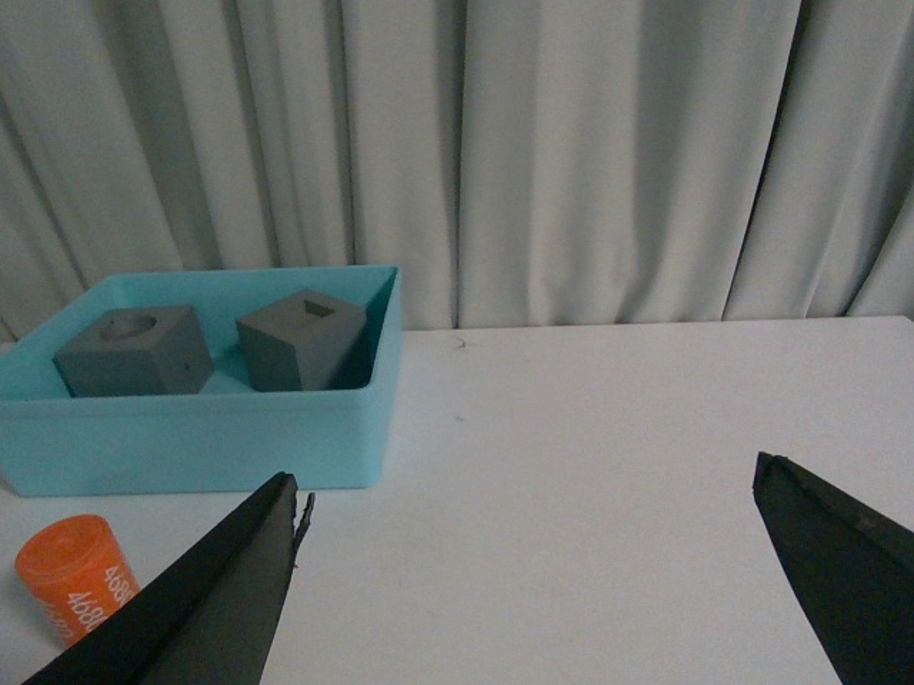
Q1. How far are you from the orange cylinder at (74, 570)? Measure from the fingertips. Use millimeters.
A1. around 317 mm

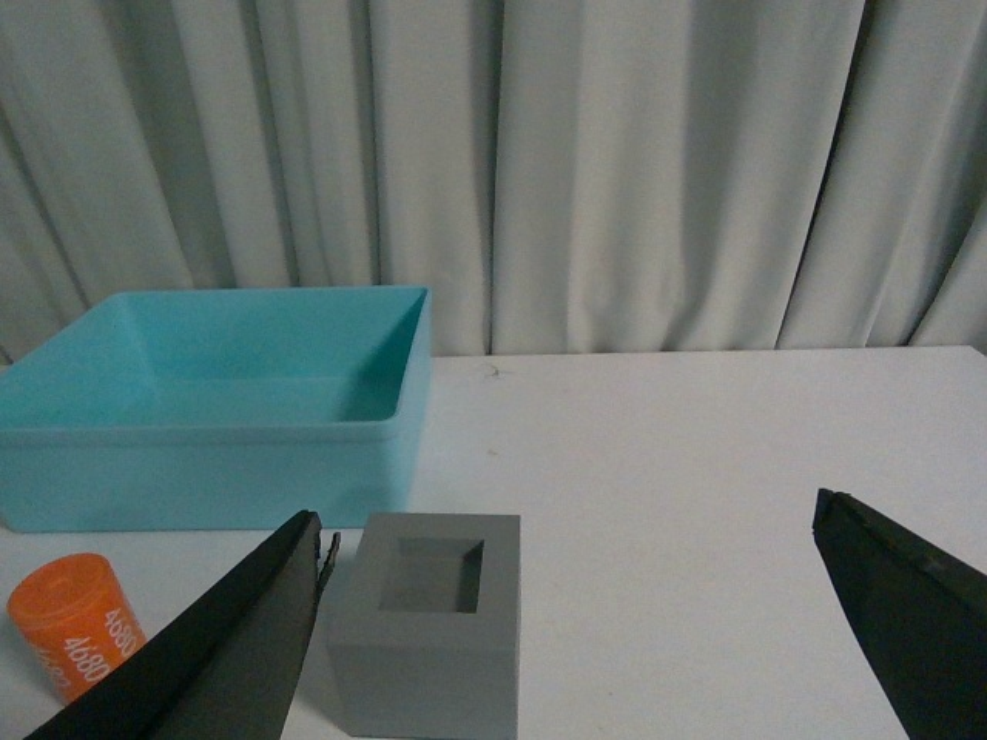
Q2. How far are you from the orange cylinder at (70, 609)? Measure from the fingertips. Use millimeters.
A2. around 318 mm

